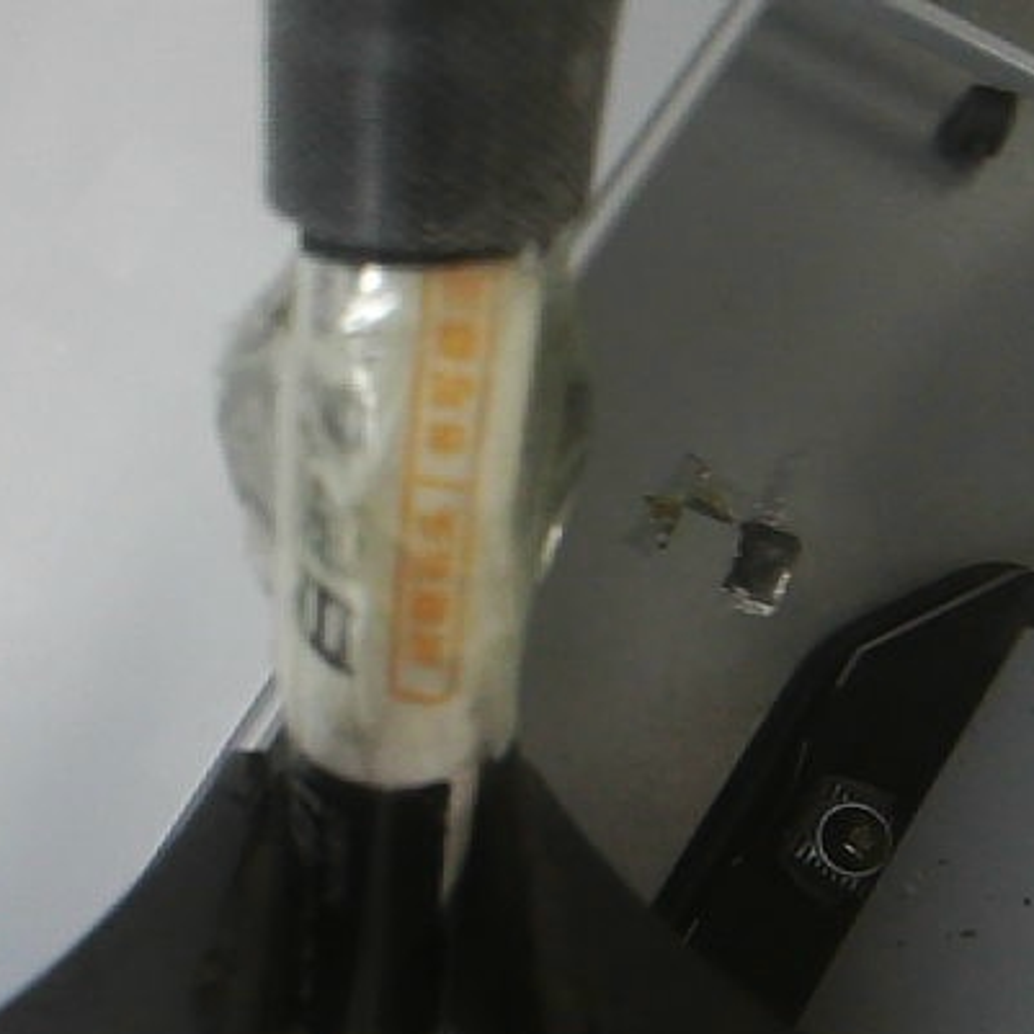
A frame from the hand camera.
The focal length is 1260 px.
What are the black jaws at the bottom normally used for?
Gripping and holding objects
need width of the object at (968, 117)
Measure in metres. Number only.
0.054
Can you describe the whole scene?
A whitish cylindrical object with an orange printed strip and dark lettering is in the foreground, between a dark grey part above and black gripper-like parts below. Behind it is a clear or grey panel on a pale surface, with a few tiny pieces on it. A black angled part with a round, ringed detail is at the lower right.
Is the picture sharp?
No, it is rather blurry and grainy, and the print in the foreground is hard to read.
